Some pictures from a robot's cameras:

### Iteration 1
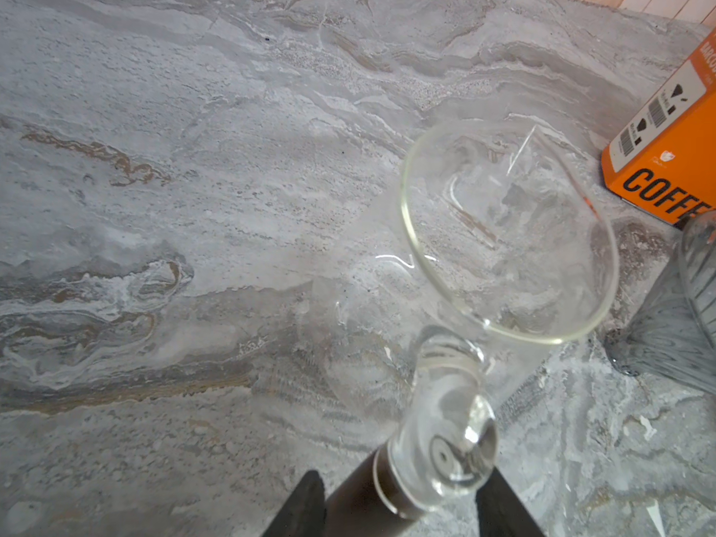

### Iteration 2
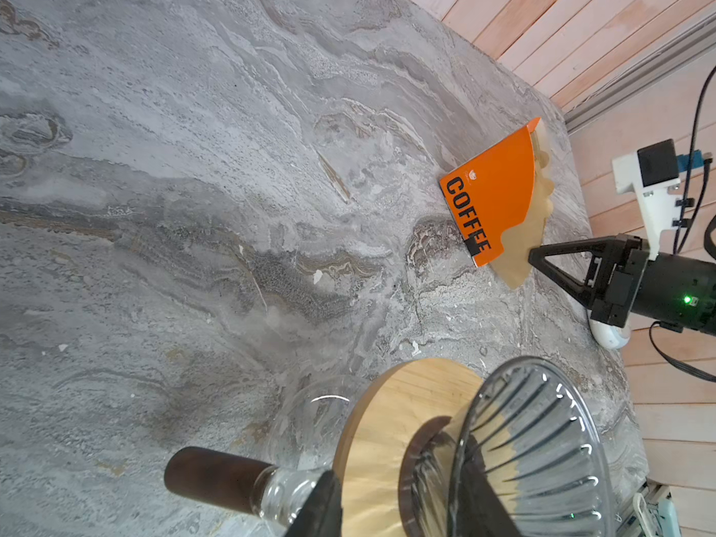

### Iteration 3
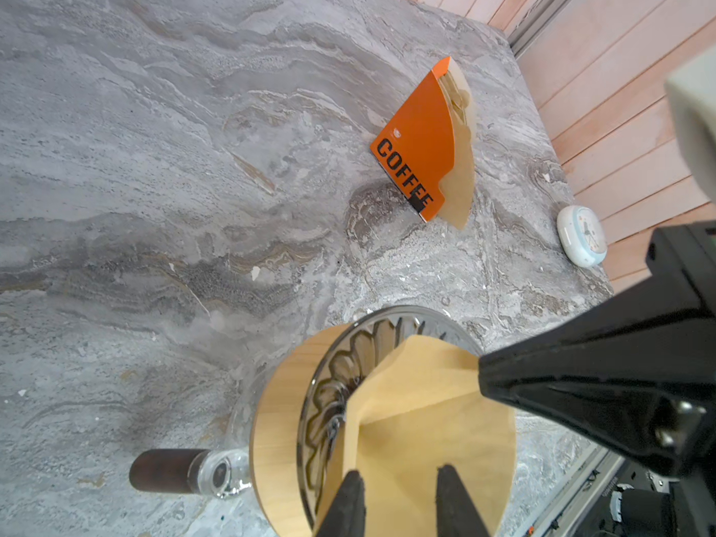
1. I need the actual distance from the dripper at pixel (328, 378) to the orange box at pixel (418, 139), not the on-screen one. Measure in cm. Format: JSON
{"estimate_cm": 31.1}
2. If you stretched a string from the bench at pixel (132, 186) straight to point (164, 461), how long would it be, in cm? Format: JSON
{"estimate_cm": 20.5}
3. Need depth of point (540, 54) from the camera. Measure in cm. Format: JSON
{"estimate_cm": 70.3}
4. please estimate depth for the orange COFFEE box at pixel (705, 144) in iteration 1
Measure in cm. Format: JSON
{"estimate_cm": 23.0}
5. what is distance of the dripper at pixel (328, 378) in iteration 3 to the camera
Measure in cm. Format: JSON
{"estimate_cm": 14.0}
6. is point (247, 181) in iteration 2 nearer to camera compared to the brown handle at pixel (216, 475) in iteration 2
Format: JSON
{"estimate": false}
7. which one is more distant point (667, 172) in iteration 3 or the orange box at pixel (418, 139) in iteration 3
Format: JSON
{"estimate": "point (667, 172) in iteration 3"}
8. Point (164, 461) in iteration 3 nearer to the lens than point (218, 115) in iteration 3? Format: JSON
{"estimate": true}
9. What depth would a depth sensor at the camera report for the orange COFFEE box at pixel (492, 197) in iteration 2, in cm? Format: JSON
{"estimate_cm": 37.7}
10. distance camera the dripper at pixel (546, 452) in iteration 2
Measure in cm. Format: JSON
{"estimate_cm": 15.6}
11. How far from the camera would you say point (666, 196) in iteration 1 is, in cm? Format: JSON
{"estimate_cm": 26.6}
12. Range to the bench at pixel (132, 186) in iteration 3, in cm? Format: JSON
{"estimate_cm": 30.6}
